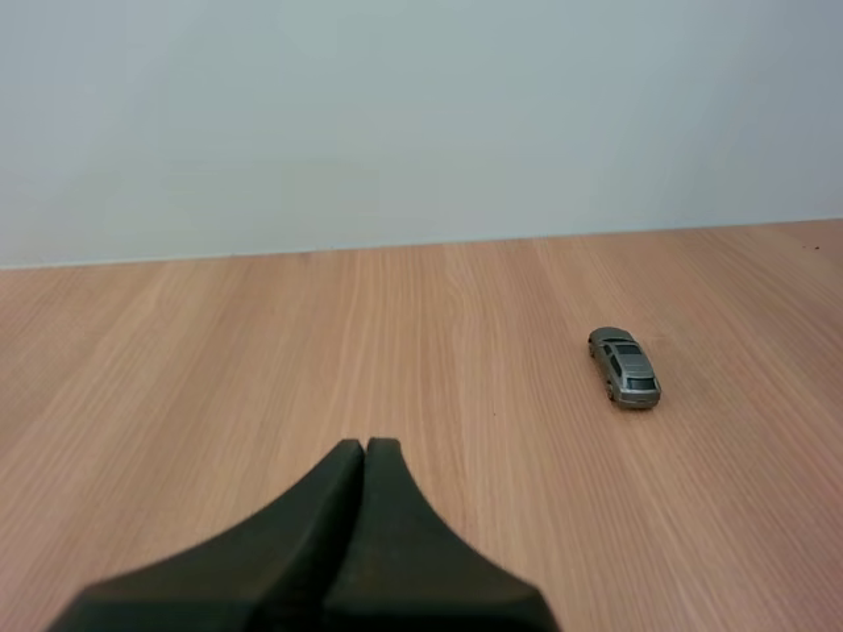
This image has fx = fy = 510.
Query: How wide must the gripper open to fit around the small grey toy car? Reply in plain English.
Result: The small grey toy car: about 28 mm.
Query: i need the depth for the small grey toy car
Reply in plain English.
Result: Roughly 300 mm from the viewpoint.
